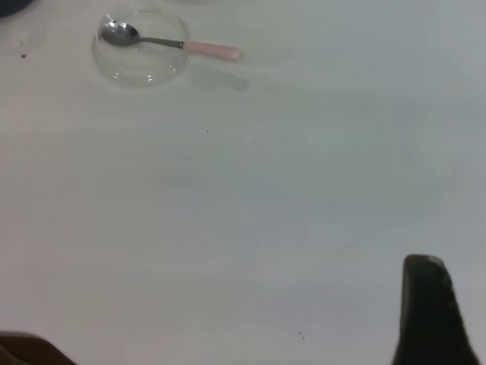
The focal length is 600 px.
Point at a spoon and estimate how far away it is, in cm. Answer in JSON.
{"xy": [119, 34], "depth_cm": 56.2}
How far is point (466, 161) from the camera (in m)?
0.520
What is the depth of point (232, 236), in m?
0.477
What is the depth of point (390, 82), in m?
0.555
